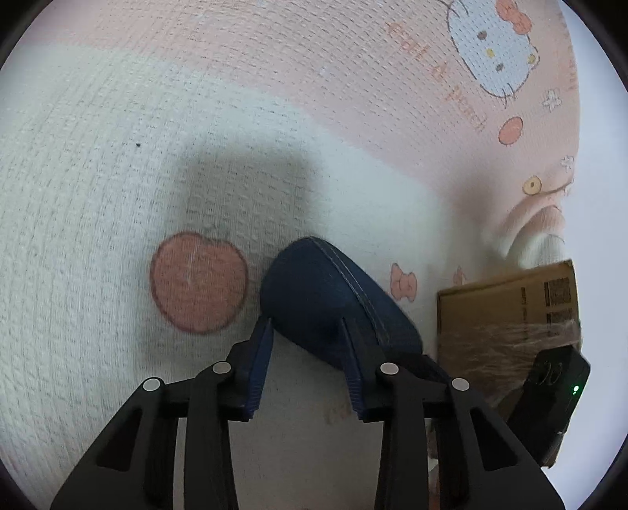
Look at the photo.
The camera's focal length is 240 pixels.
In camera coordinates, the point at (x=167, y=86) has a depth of 12 cm.
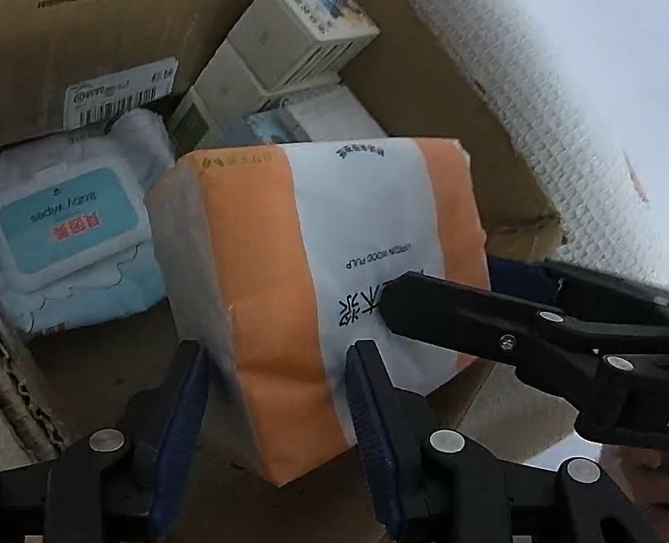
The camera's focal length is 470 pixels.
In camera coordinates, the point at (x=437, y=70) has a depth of 28 cm.
